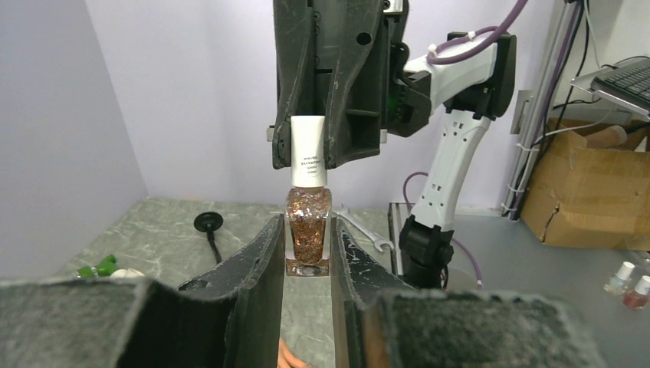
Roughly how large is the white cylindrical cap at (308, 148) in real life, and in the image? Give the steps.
Actual size: about 2.9 cm
Endpoints: (308, 115), (309, 187)
Apparent size = sqrt((309 - 308)^2 + (187 - 115)^2) = 72 px
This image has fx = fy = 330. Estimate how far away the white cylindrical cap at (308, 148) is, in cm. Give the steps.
Depth = focal length * actual size / apparent size = 330 * 2.9 / 72 = 13.3 cm
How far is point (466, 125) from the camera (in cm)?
50.3
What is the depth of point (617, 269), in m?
0.665
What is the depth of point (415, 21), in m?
0.670
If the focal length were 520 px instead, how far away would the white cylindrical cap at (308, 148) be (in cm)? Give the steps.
Depth = focal length * actual size / apparent size = 520 * 2.9 / 72 = 20.9 cm
